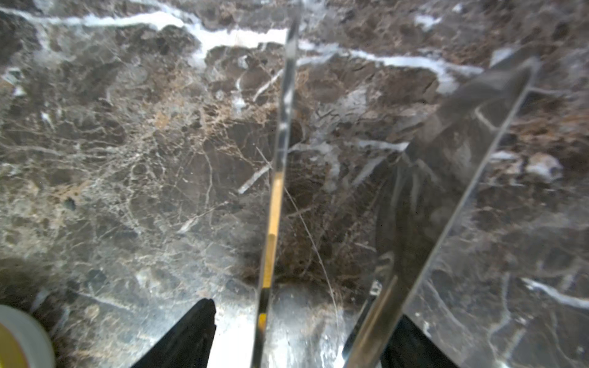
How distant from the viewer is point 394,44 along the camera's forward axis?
0.349 feet

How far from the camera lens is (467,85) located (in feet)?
0.34

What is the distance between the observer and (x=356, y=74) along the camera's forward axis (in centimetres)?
10.8

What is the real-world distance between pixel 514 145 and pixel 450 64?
50 mm

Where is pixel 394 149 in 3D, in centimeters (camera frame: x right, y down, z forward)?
(5.3, -1.9, 10.7)

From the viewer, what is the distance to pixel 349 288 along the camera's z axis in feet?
0.35

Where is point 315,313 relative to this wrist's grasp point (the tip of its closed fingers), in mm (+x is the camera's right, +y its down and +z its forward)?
(12, 11, 13)

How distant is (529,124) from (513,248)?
0.06m

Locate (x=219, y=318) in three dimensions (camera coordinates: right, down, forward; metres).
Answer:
(-0.039, 0.065, 0.111)

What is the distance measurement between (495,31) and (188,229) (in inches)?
7.30

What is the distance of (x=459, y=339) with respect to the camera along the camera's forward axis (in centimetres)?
10.5

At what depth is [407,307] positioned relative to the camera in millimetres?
106

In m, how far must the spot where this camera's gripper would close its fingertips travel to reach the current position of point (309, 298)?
0.02

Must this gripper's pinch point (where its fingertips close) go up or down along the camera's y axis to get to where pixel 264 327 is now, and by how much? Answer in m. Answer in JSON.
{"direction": "down", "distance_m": 0.018}

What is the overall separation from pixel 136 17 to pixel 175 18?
0.02m

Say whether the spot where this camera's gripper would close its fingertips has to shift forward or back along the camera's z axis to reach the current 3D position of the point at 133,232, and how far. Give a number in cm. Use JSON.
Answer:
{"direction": "forward", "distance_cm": 1.9}

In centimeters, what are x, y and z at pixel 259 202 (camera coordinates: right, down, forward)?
(-1.7, 0.7, 11.0)

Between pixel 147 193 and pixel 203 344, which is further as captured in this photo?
pixel 147 193

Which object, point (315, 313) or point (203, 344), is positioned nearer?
point (203, 344)

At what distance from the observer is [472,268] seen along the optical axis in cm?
10.4

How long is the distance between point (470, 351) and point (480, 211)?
2.63 inches

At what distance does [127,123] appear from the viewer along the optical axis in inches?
4.49

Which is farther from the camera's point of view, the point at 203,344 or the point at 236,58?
the point at 236,58

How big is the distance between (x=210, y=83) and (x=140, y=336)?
5.33 inches

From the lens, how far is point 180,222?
4.43 inches
